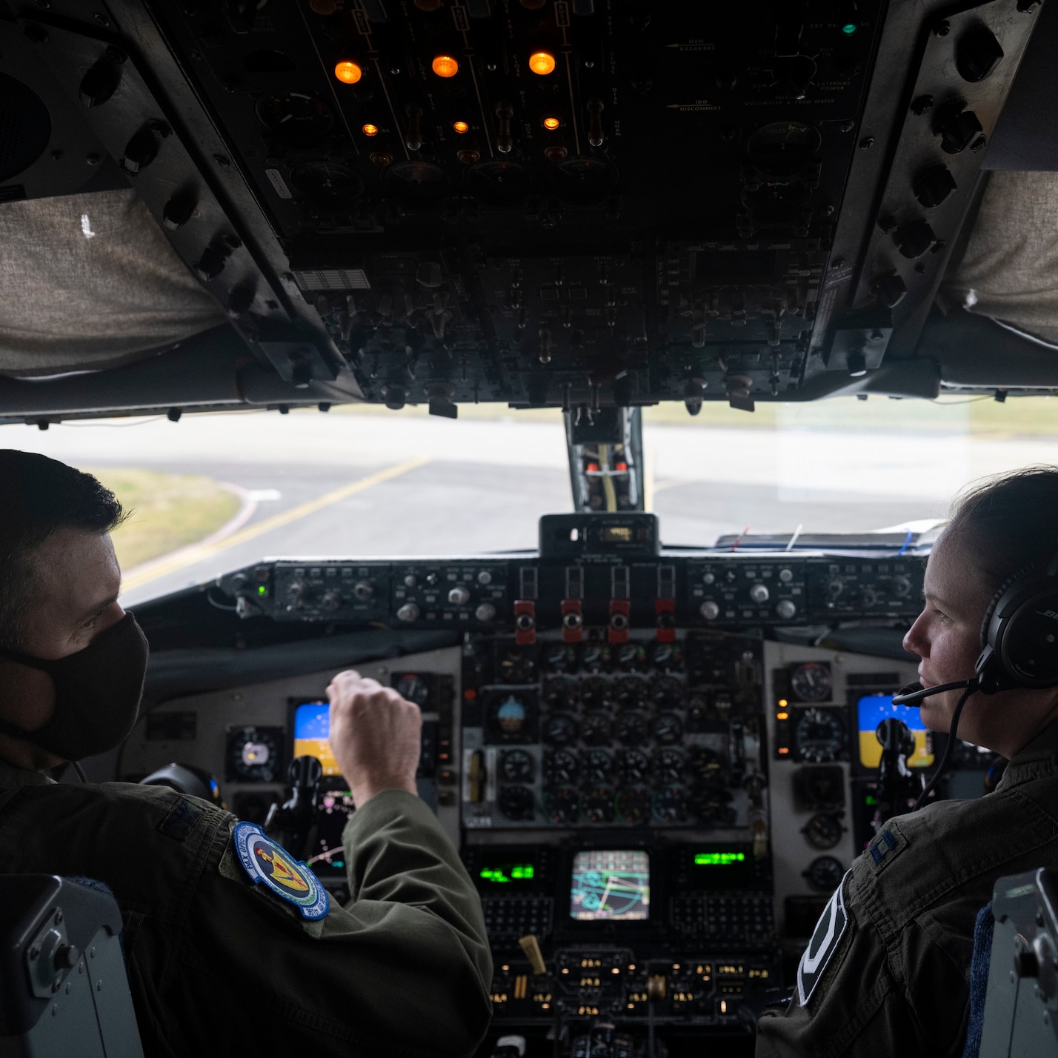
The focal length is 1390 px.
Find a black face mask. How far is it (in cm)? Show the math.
Position in the image: (86, 692)
Edge pixels: (27, 741), (147, 643)
Size in pixels = √((147 − 27)² + (741 − 643)²) = 155 px
True size ≈ 10.3 cm
Depth = focal length × true size / size in pixels = 1390 × 10.3 / 155 = 92.4 cm
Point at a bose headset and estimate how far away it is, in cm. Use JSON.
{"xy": [1046, 600], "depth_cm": 84.6}
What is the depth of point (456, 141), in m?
1.019
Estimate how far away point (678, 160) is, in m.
1.050
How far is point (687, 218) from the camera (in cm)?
112.2
